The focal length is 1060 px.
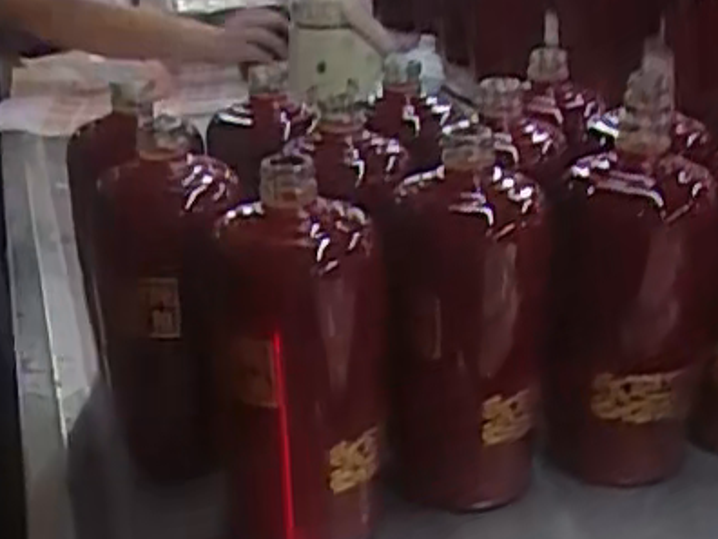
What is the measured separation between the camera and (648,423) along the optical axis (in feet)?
1.837

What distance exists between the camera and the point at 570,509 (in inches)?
21.34

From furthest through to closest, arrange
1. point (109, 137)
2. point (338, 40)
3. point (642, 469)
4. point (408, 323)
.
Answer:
point (338, 40)
point (109, 137)
point (642, 469)
point (408, 323)

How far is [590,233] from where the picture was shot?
553mm

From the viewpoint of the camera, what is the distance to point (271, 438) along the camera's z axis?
1.792ft

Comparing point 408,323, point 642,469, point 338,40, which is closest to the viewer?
point 408,323

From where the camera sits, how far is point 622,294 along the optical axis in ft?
1.895

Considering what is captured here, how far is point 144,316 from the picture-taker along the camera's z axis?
0.551 metres

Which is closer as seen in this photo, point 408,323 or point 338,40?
point 408,323

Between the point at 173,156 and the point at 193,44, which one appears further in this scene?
the point at 193,44

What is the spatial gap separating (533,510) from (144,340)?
0.221 meters

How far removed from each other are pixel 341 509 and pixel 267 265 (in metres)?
0.155

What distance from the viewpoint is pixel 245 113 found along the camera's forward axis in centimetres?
72.4

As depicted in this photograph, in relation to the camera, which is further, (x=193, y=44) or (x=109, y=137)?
(x=193, y=44)

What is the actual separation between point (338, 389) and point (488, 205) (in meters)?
0.125

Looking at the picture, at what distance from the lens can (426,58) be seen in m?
1.231

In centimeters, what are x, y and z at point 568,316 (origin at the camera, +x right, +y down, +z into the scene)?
(11.2, 2.5, 56.8)

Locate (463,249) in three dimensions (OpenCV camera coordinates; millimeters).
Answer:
(50, -10, 512)

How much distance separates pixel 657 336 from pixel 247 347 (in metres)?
0.254

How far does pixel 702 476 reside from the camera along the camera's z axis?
566 millimetres

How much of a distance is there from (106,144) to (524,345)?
298mm

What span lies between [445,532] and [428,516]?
0.56 inches

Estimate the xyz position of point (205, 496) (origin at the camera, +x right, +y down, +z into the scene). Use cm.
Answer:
(-8.4, 12.5, 58.2)
